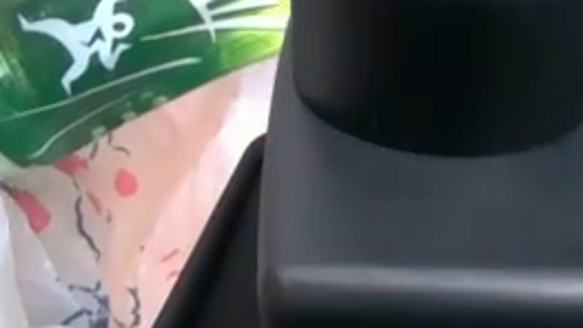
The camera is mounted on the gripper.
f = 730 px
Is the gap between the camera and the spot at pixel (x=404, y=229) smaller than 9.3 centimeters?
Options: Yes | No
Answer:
Yes
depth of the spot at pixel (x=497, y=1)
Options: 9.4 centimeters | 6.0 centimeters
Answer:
6.0 centimeters
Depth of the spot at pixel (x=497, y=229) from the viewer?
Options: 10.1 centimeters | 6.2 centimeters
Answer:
6.2 centimeters
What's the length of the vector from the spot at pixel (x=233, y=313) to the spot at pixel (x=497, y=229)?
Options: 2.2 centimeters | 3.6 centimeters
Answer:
3.6 centimeters
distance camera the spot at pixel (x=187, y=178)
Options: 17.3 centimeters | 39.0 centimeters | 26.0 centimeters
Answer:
39.0 centimeters
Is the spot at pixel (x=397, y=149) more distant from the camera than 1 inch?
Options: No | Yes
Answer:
Yes
